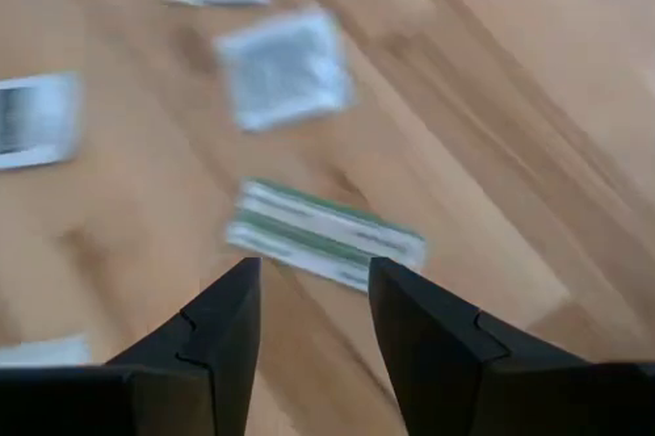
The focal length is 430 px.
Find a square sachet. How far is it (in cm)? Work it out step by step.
Pixel: (284, 70)
Edge pixels: (227, 83), (344, 53)
Size in pixels = √((344 − 227)² + (83 − 53)²) = 121 px
Real size ≈ 6.1 cm
Depth = focal length × real size ÷ size in pixels = 430 × 6.1 ÷ 121 = 21.7 cm
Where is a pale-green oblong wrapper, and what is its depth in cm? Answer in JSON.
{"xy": [324, 234], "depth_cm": 20.6}
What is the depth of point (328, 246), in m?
0.20
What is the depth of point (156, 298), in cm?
21.1
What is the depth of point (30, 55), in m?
0.23
